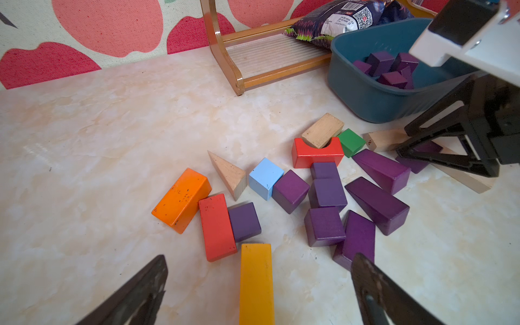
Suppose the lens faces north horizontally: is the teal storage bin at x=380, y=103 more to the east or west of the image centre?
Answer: east
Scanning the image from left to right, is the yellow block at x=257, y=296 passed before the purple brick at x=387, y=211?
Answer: yes
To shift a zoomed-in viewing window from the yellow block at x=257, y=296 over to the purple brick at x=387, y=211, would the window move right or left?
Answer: right
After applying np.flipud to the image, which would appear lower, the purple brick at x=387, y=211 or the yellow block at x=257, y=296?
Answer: the purple brick
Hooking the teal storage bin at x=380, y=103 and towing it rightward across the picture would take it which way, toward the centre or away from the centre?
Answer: away from the centre
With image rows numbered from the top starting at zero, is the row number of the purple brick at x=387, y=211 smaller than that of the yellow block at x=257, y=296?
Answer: yes
